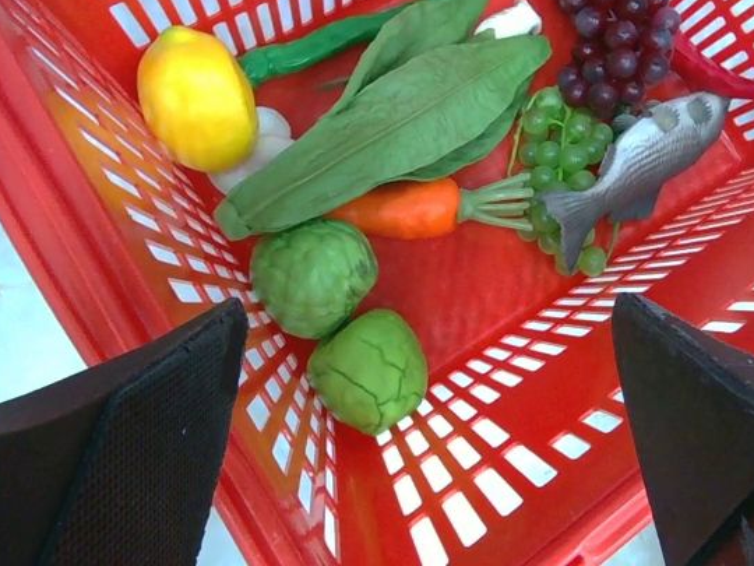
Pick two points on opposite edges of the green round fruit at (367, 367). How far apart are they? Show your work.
Physical size: about 6.0 cm
Endpoints: (342, 328), (401, 418)
Size in pixels = sqrt((401 - 342)^2 + (418 - 328)^2) = 108 px
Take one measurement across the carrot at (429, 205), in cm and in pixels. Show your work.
Physical size: about 3.5 cm
Endpoints: (428, 182), (431, 237)
Size in pixels = sqrt((431 - 428)^2 + (237 - 182)^2) = 55 px
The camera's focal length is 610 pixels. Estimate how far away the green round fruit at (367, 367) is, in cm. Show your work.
Depth = focal length * physical size / size in pixels = 610 * 6.0 / 108 = 33.9 cm
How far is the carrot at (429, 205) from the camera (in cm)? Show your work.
Depth = focal length * physical size / size in pixels = 610 * 3.5 / 55 = 38.8 cm
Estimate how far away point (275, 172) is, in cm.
33.0
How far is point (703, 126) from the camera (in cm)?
43.4
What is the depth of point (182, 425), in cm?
10.8
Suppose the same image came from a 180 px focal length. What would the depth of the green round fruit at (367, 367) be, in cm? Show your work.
Depth = focal length * physical size / size in pixels = 180 * 6.0 / 108 = 10.0 cm
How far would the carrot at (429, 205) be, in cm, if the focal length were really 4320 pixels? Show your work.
Depth = focal length * physical size / size in pixels = 4320 * 3.5 / 55 = 274.9 cm
